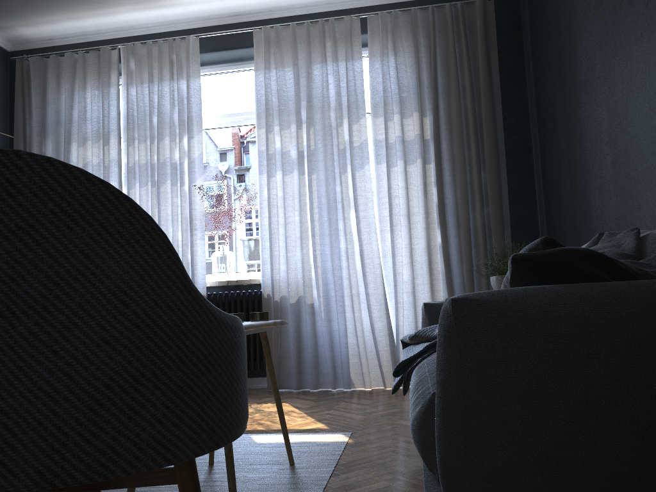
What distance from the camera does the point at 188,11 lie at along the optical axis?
4.55 metres

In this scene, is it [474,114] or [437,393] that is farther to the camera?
[474,114]

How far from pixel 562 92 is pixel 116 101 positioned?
3.35m

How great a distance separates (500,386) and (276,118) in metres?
3.79

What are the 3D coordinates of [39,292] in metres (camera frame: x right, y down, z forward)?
(-0.39, 0.05, 0.77)

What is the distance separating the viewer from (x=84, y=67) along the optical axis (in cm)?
465

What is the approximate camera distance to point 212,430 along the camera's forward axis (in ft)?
3.03

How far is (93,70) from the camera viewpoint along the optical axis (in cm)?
462

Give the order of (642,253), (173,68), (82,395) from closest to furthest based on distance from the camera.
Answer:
(82,395), (642,253), (173,68)

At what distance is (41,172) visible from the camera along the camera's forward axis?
76 centimetres

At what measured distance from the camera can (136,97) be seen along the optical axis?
4549 mm

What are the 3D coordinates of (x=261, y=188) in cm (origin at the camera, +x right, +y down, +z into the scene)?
(-50, -51, 430)

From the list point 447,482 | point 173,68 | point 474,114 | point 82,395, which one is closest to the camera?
point 82,395

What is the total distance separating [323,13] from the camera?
179 inches

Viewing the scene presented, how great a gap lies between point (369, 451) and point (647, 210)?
147 centimetres

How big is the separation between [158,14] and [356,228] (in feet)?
7.80

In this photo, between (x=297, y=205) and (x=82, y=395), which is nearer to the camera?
(x=82, y=395)

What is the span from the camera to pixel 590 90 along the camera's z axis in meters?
2.85

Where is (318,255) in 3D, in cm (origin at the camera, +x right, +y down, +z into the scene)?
(-7, 1, 415)

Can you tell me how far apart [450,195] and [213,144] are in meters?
2.06

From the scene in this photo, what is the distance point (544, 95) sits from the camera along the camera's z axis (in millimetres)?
3786

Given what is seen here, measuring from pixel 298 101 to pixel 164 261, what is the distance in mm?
3618

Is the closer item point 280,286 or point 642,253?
point 642,253
